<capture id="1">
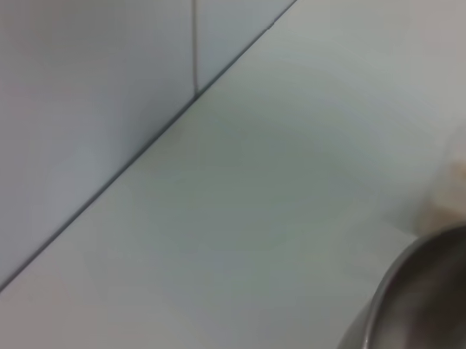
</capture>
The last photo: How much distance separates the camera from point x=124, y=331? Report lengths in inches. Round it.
14

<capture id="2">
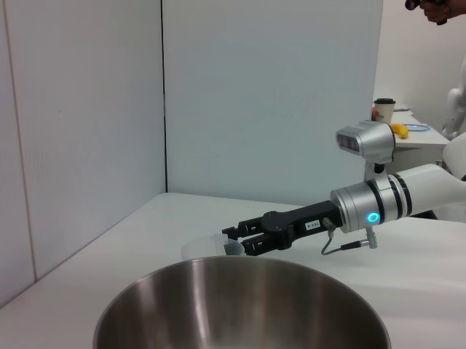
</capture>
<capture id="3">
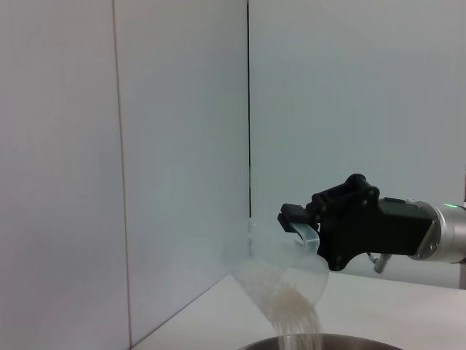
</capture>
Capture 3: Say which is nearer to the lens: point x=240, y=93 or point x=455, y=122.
point x=455, y=122

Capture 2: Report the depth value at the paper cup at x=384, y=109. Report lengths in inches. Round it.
74

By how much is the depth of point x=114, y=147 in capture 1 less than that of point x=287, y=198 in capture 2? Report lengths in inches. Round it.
19

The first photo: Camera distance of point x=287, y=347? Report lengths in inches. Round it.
13

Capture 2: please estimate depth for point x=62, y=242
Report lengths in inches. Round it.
24

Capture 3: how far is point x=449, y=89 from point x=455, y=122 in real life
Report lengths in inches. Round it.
2

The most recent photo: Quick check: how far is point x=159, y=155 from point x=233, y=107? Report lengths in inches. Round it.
10

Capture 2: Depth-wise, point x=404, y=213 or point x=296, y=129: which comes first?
point x=404, y=213

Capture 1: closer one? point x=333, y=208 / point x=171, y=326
point x=171, y=326

